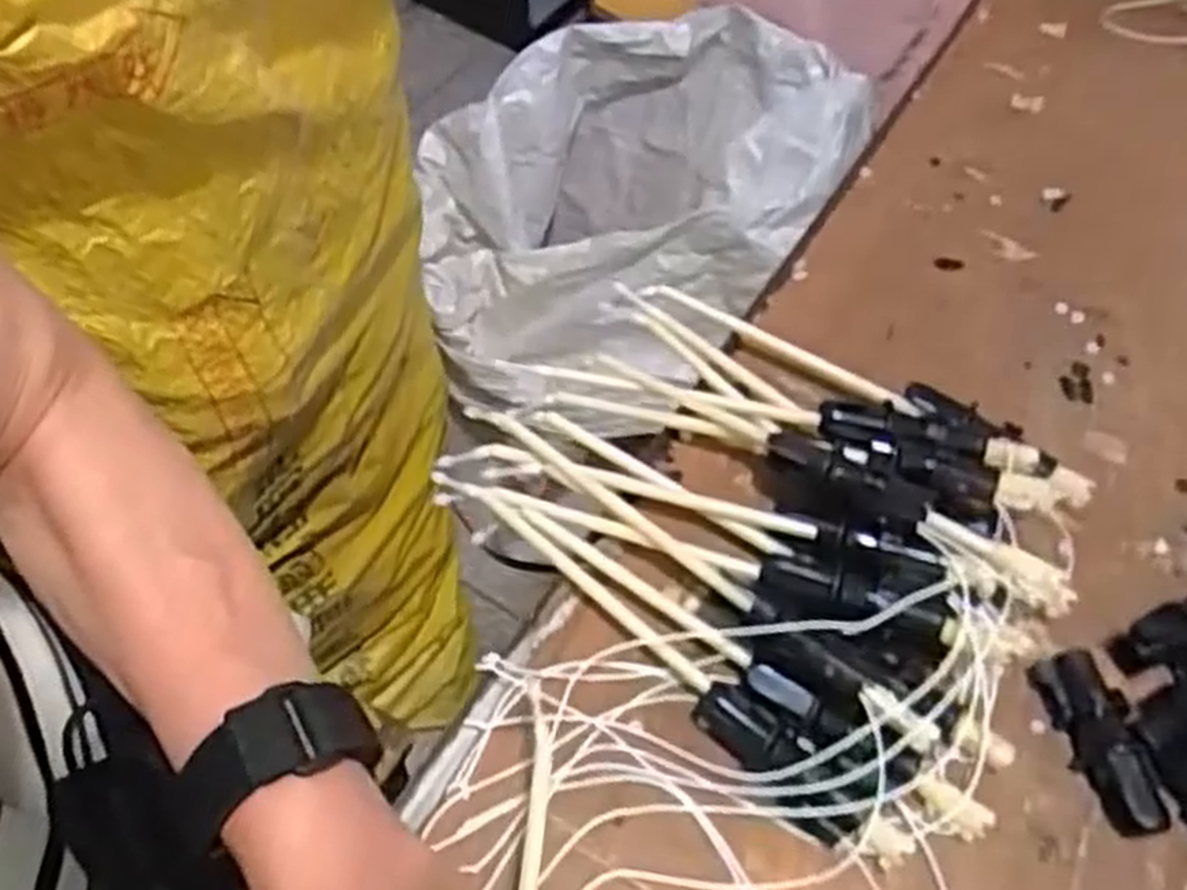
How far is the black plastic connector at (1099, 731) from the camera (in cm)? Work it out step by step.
Opposite edges: (1057, 652), (1154, 835)
Real size: about 7.6 cm
Apparent size = sqrt((1154 - 1057)^2 + (835 - 652)^2) = 207 px
Focal length: about 1090 px
Depth = focal length * real size / apparent size = 1090 * 7.6 / 207 = 40.0 cm
